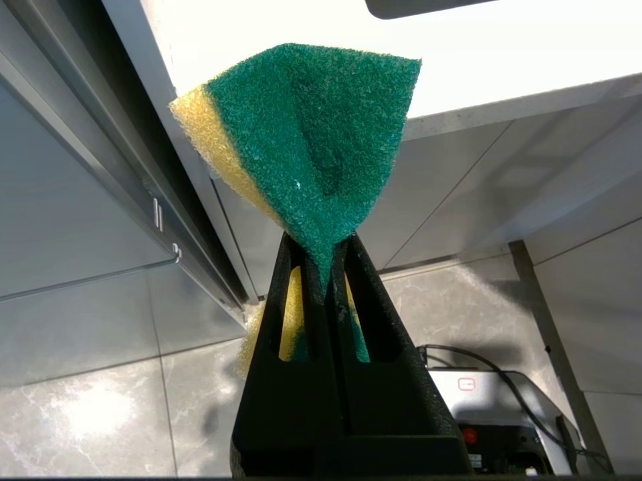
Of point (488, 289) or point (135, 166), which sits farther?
point (488, 289)

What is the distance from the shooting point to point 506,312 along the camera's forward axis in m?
1.189

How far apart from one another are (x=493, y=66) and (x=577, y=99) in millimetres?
89

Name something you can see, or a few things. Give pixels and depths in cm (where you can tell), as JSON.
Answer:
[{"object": "green-and-yellow sponge", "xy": [310, 133]}, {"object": "tiled floor", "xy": [56, 414], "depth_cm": 99.2}]

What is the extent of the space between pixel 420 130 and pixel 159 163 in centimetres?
22.1

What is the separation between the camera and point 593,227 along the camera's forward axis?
0.916 metres

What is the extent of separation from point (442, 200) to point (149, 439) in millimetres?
854

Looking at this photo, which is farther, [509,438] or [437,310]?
[437,310]

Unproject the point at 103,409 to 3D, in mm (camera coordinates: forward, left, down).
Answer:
(1006, 527, 411)

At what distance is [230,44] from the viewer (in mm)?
362

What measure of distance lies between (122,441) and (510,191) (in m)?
0.983

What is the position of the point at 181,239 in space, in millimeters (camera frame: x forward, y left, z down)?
(419, 137, -1)

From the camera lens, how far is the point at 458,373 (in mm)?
883

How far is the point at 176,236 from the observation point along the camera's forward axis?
1.325 ft

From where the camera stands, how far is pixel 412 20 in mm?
392

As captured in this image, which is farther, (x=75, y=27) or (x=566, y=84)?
(x=566, y=84)

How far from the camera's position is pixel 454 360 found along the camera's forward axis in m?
1.130

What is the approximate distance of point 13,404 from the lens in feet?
3.248
